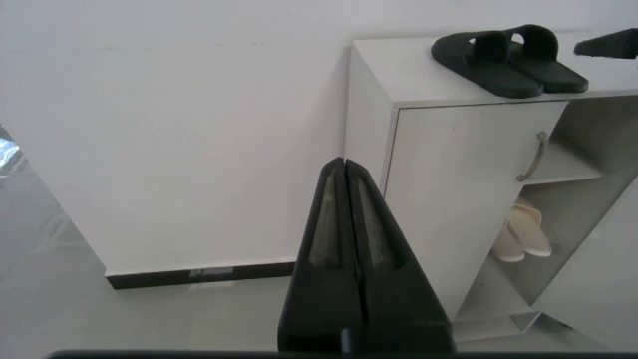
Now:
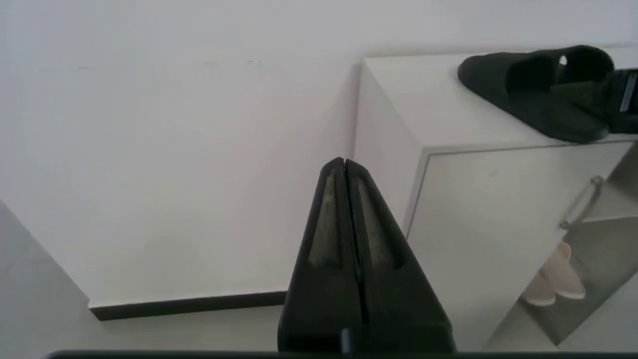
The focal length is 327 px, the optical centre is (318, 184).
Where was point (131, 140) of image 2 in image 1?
[149, 114]
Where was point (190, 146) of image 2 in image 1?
[201, 120]
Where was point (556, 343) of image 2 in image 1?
[530, 303]
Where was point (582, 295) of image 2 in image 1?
[549, 253]
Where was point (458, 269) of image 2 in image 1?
[432, 219]
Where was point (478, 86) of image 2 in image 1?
[446, 59]
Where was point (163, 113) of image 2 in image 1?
[178, 89]
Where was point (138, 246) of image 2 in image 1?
[152, 216]
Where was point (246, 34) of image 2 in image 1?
[251, 19]
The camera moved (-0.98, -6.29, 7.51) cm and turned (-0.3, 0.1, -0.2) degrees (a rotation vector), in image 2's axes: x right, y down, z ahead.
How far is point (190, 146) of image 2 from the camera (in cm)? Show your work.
In image 1: (201, 120)
Lens distortion: small
With the camera's turn undone = (201, 120) rotated by (0.3, -0.1, 0.2) degrees = (200, 118)
Shift in y = 118 − 146 = -28 px
Pixels from centre = 118 − 184 = -66 px
Depth = (focal length × move down − pixels from centre × move ahead) / shift = (327 × (-6.29) − (-66) × 7.51) / (-28) = (-2056.83 − (-495.66)) / (-28) = -1561.17 / (-28) = 55.8 cm
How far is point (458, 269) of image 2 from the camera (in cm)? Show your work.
In image 1: (432, 219)
Lens distortion: small
With the camera's turn undone = (432, 219) rotated by (0.3, -0.1, 0.2) degrees = (431, 218)
Shift in y = 218 − 269 = -51 px
Pixels from centre = 218 − 184 = 34 px
Depth = (focal length × move down − pixels from centre × move ahead) / shift = (327 × (-6.29) − 34 × 7.51) / (-51) = (-2056.83 − 255.34) / (-51) = -2312.17 / (-51) = 45.3 cm
